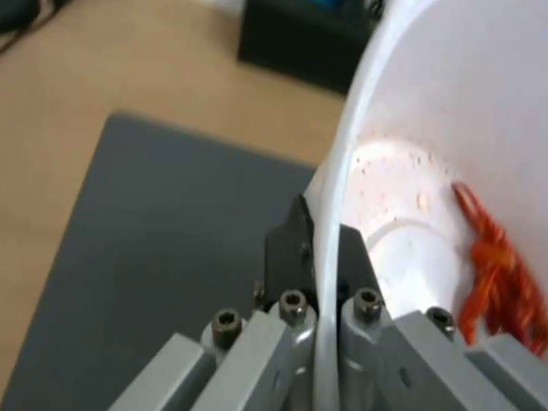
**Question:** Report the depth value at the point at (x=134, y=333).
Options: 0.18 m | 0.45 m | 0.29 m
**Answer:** 0.29 m

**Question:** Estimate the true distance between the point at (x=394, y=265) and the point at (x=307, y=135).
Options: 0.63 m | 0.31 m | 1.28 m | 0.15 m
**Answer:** 0.31 m

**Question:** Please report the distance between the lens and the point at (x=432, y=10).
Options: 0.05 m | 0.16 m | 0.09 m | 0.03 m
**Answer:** 0.16 m

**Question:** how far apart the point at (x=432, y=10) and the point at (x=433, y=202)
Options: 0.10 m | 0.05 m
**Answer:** 0.10 m

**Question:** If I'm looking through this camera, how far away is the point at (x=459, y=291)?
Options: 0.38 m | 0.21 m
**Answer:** 0.21 m

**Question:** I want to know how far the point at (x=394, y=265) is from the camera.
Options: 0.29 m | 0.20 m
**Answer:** 0.20 m

